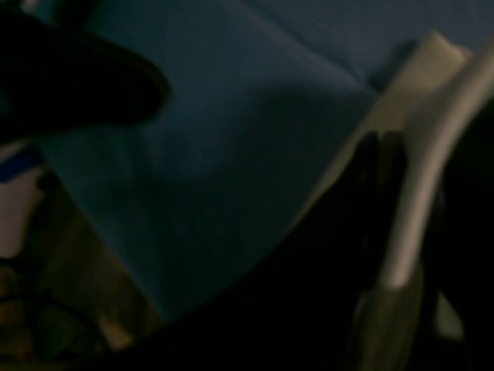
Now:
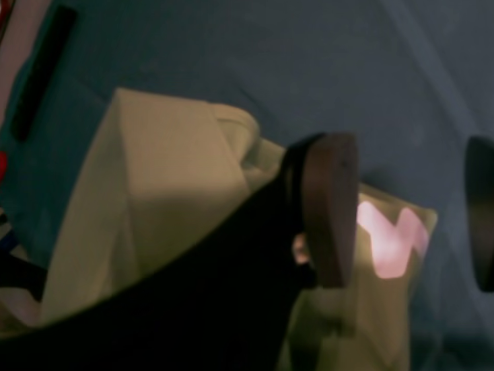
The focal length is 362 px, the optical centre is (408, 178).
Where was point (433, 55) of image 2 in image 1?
out of view
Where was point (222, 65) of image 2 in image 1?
out of view
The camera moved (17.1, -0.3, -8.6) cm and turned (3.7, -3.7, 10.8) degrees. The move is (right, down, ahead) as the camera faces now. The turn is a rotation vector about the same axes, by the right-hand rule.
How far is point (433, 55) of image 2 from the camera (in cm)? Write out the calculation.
Same point in image 1: out of view, so can't triangulate
Depth ≈ 18.8 cm
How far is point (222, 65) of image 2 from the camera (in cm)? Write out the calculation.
Same point in image 1: out of view, so can't triangulate
Depth ≈ 26.3 cm
